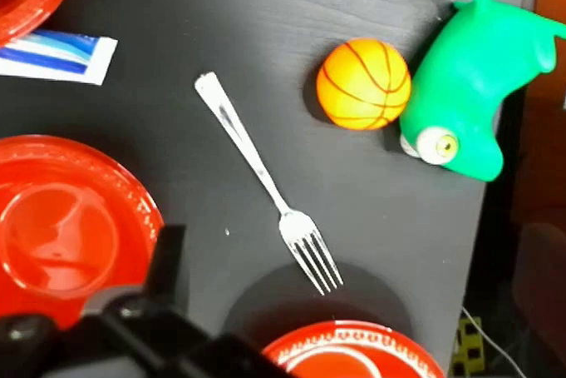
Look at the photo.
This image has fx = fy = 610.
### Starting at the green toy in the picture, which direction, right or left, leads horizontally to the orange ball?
left

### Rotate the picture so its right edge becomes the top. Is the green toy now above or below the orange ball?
above

